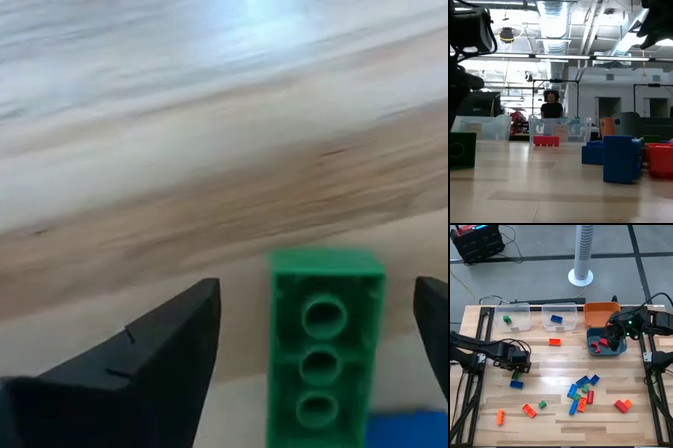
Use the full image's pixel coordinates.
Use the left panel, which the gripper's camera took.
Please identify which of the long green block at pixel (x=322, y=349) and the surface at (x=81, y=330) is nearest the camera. The long green block at pixel (x=322, y=349).
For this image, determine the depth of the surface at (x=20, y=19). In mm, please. 117 millimeters.
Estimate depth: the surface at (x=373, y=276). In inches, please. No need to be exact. 4 inches.
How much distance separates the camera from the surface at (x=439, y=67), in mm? 111 millimeters.
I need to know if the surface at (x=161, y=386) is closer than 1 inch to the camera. Nope.
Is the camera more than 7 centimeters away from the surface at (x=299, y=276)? Yep.
